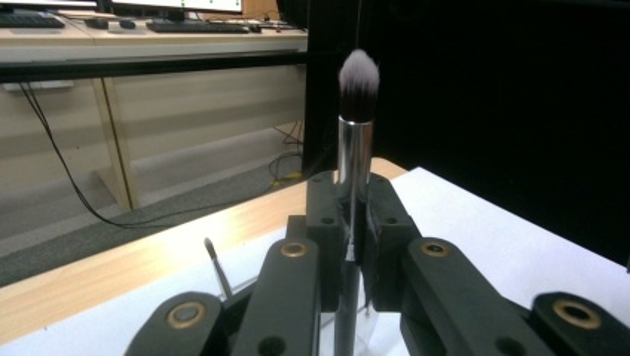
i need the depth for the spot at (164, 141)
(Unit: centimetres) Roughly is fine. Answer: 142cm.
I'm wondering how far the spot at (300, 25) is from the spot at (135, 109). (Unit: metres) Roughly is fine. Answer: 1.11m.
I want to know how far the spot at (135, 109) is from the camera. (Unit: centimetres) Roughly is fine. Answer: 128cm.
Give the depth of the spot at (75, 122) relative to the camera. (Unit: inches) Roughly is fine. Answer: 45in.
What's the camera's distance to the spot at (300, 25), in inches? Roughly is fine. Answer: 76in.
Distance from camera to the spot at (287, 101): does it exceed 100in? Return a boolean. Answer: False
